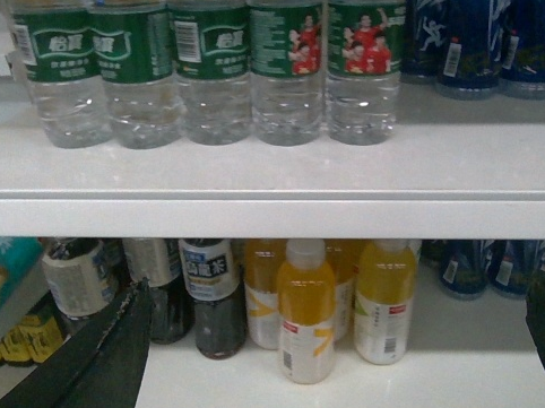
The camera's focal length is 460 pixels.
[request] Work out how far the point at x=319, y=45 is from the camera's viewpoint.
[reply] 37.3 cm
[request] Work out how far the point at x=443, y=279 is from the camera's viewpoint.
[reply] 65.1 cm
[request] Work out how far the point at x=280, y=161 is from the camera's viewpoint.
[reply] 37.9 cm
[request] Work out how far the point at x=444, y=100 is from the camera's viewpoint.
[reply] 50.2 cm
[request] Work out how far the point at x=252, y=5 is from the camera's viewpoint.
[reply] 35.3 cm
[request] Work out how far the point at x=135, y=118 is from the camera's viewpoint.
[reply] 39.5 cm
